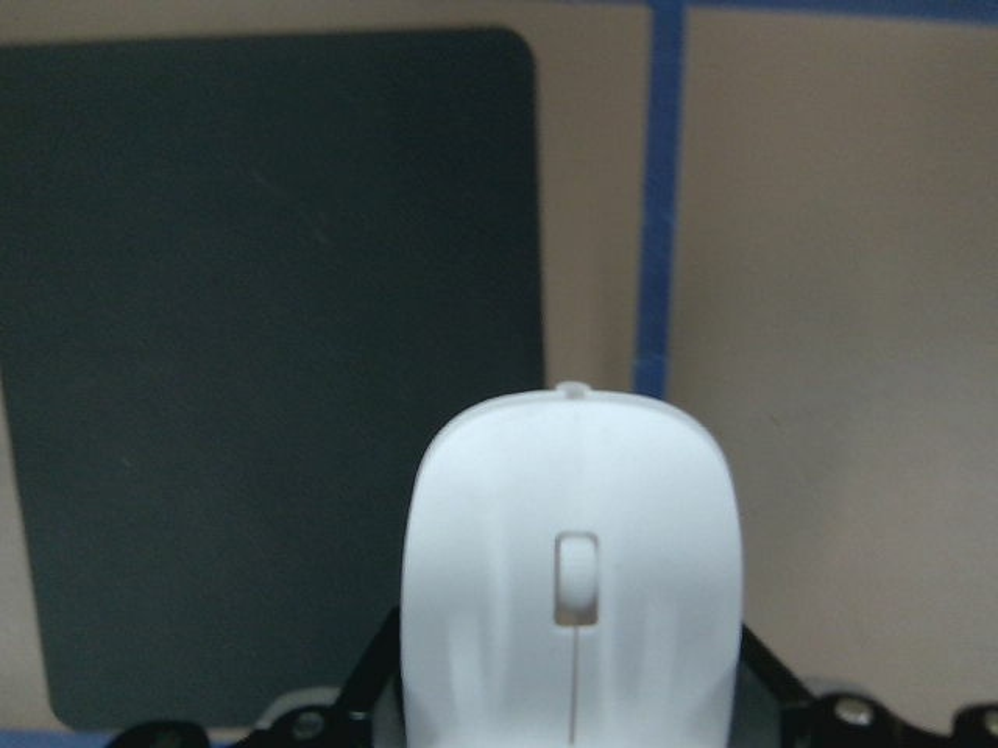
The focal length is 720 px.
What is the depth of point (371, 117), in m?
0.195
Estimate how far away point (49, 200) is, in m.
0.197
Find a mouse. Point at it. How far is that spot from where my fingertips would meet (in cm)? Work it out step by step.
Where the fingertips would meet: pixel (557, 640), depth ≈ 16.0 cm
Mouse: pixel (569, 608), depth ≈ 11.9 cm
Ahead = object depth - fingertip depth = 11.9 - 16.0 = -4.1 cm
Right of the fingertips ≈ -0.1 cm
Down from the fingertips ≈ -2.1 cm
Distance = √(ahead² + right² + down²) = √((-4.1)² + (-0.1)² + (-2.1)²) = 4.6 cm
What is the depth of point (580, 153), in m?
0.197
